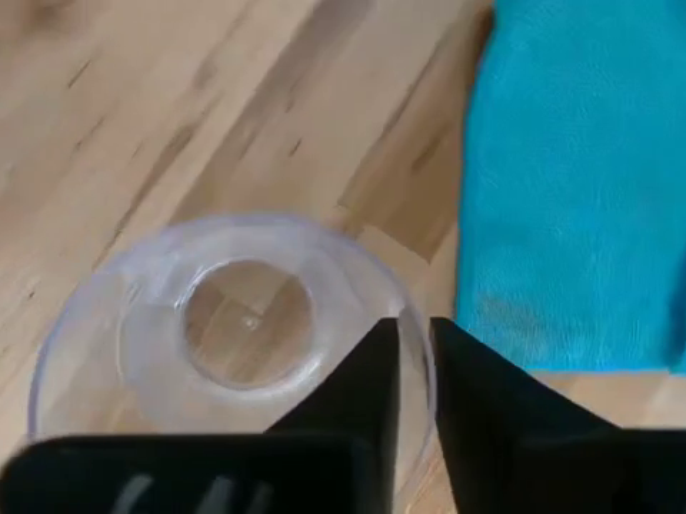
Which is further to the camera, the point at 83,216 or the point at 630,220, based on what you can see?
the point at 630,220

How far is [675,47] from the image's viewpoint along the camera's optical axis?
0.192m

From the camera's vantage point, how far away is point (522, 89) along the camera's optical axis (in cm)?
17.9

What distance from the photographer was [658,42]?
0.620ft

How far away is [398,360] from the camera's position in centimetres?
8.5

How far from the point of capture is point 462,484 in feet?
0.259

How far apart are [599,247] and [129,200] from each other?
18.9cm

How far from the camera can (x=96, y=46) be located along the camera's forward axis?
0.499 ft

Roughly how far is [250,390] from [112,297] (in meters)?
0.057

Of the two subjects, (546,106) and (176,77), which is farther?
(546,106)

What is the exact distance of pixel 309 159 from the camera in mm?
170

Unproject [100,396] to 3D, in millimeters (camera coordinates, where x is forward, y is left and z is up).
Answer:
(161, 82, -47)

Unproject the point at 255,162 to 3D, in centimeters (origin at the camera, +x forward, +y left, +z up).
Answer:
(16.6, 3.1, 3.4)

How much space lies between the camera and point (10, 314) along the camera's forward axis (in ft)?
0.505

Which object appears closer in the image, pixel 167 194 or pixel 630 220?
pixel 167 194

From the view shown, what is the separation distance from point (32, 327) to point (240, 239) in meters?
0.072

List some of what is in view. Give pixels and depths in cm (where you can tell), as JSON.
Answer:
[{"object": "blue cloth", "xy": [625, 186], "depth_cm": 19.6}, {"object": "clear glass cup", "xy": [230, 336]}]
